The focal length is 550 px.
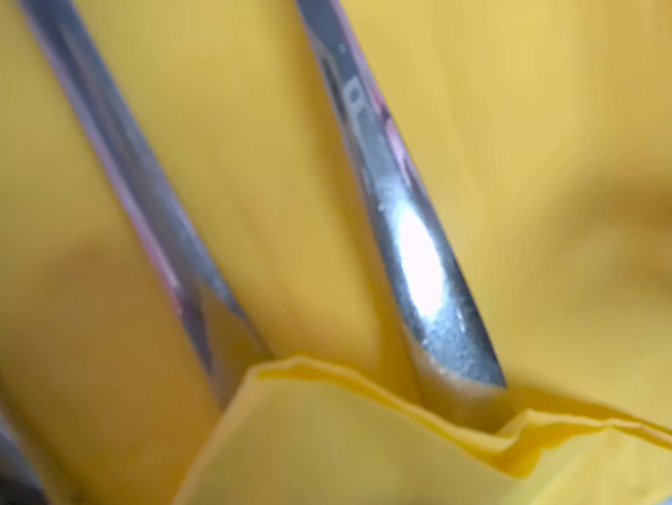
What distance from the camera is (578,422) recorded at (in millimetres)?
91

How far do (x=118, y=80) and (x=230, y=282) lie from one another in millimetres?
25

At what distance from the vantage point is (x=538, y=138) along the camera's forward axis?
0.080m

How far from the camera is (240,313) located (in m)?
0.077

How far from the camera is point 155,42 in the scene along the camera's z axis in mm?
69

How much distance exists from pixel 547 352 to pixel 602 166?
3.1 cm

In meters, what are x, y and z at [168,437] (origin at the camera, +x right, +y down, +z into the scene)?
(-0.020, 0.022, 0.079)

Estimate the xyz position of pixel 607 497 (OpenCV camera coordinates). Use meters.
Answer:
(0.053, 0.045, 0.098)

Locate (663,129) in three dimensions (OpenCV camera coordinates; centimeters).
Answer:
(5.5, -2.0, 8.1)

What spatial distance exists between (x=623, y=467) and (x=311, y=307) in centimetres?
6.9

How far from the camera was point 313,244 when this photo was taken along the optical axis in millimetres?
77

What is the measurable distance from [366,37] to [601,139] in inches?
1.60

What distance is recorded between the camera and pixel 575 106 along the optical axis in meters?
0.080

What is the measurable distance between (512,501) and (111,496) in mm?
58

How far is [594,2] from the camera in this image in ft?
0.250

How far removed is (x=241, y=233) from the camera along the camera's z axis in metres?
0.075

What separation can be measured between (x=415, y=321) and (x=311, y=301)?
14mm

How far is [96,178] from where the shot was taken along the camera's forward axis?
0.071 metres
